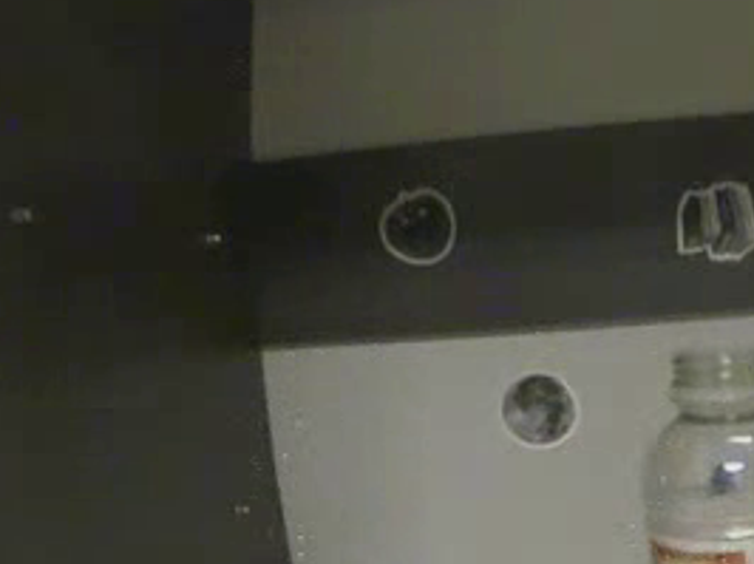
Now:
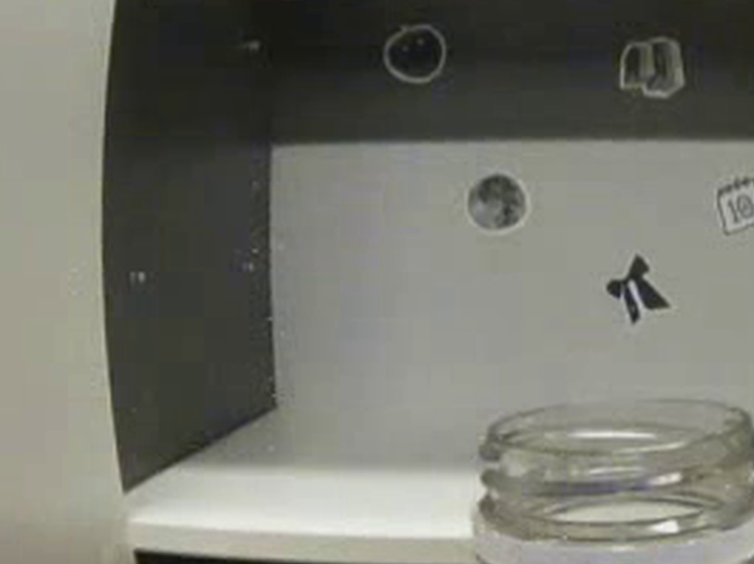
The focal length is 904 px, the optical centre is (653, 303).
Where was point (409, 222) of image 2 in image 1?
[432, 439]
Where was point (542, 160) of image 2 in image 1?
[590, 350]
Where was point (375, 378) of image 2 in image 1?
out of view
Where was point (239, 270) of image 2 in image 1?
[227, 516]
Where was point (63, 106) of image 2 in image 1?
out of view
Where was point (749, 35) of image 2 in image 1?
out of view
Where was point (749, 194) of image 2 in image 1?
out of view
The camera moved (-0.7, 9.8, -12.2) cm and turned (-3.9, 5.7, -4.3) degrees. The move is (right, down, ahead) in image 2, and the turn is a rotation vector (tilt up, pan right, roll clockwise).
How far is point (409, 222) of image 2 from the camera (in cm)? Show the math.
In image 1: (432, 439)
Lens distortion: too large to triangulate
Depth: about 56.6 cm
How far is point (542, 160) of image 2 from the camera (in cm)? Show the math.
In image 1: (590, 350)
Lens distortion: too large to triangulate
Depth: about 57.2 cm
